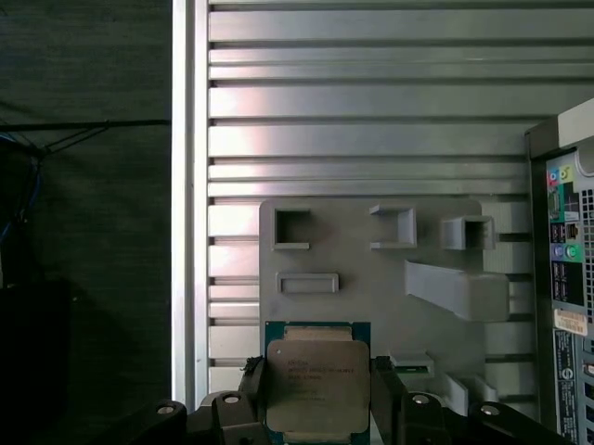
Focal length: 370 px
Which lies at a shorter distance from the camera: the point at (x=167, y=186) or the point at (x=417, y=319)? point at (x=417, y=319)
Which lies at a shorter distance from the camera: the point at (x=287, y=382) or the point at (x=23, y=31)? point at (x=287, y=382)
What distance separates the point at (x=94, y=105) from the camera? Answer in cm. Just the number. 122.5
